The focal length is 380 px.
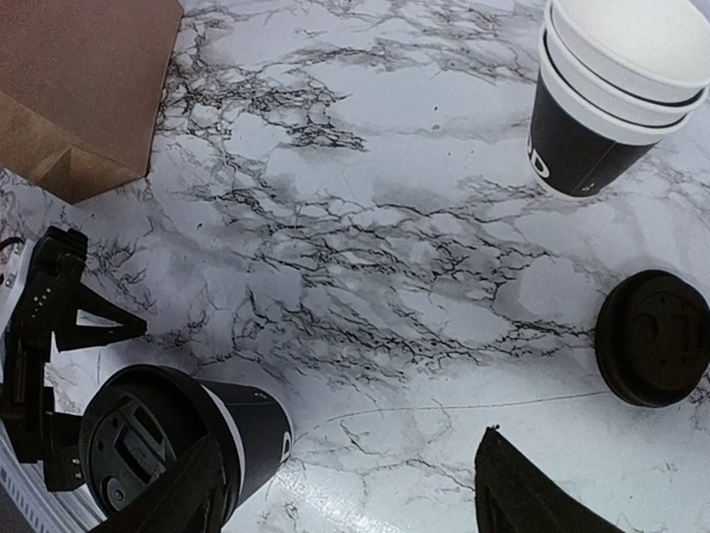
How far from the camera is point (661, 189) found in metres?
0.225

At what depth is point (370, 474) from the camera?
22.1 centimetres

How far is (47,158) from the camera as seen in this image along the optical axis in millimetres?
252

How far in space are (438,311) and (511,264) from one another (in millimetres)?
57

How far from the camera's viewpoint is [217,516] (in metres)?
0.083

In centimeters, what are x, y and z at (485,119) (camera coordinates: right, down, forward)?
(9.9, -11.1, 26.6)

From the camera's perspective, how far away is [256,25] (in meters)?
0.345

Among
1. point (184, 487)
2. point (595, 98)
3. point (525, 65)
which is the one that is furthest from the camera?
point (525, 65)

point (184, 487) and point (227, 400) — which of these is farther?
point (227, 400)

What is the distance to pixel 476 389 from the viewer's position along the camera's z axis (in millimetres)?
222

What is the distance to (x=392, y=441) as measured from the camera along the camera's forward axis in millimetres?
224

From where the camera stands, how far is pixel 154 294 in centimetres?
28.5

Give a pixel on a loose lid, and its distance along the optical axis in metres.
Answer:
[653,336], 0.181 metres

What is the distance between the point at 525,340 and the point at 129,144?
360mm

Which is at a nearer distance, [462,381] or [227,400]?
[227,400]

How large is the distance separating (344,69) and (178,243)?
0.668ft

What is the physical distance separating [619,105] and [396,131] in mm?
174

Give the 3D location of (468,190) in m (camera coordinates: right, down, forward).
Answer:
(0.079, -0.053, 0.255)
